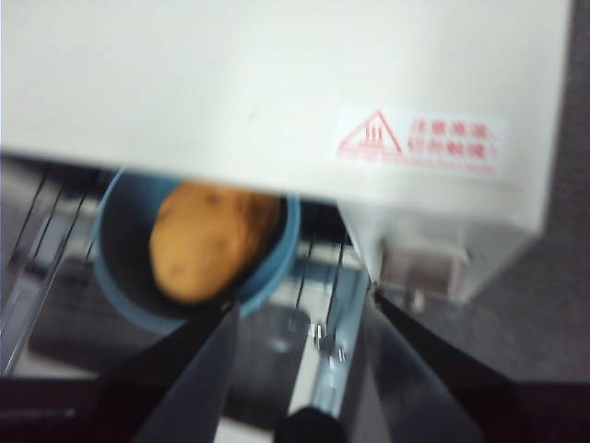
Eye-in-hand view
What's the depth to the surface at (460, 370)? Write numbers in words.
Eight centimetres
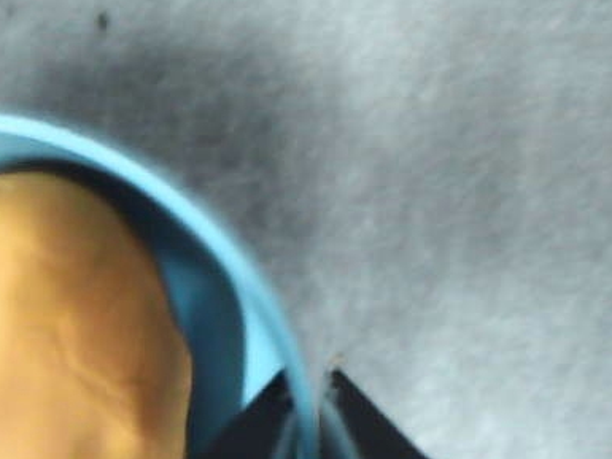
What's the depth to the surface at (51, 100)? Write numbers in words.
Eighteen centimetres
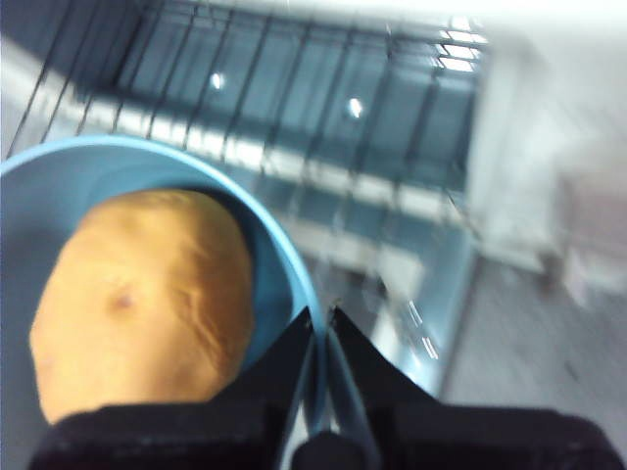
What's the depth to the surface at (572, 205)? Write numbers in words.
Thirteen centimetres
